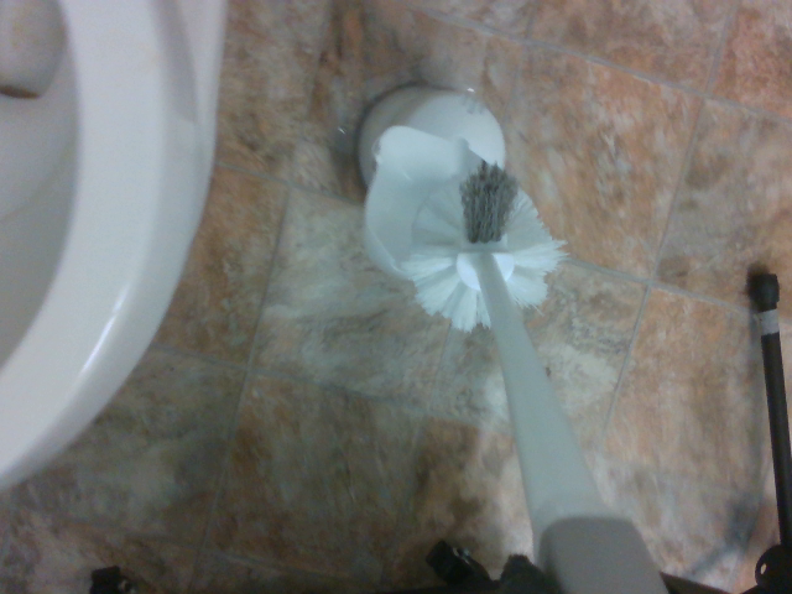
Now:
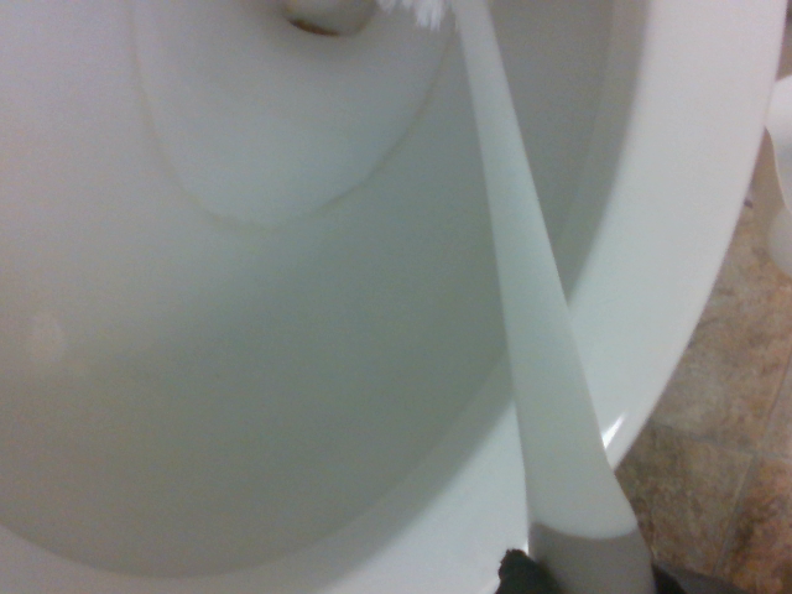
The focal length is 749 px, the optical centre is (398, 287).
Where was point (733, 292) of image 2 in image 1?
[387, 293]
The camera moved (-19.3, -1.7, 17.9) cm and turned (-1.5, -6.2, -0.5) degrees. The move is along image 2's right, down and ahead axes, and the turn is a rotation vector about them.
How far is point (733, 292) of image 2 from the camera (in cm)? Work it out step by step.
In image 1: (387, 293)
Lens distortion: small
Corrected for the turn = (387, 293) rotated by (1.5, 6.2, 0.5) degrees = (468, 274)
Disparity in x = 468 − 733 = -265 px
Pixels from centre = 468 − 398 = 70 px
Depth = (focal length × move right − pixels from centre × move ahead) / disparity = (749 × (-19.3) − 70 × 17.9) / (-265) = (-14455.7 − 1253) / (-265) = -15708.7 / (-265) = 59.3 cm
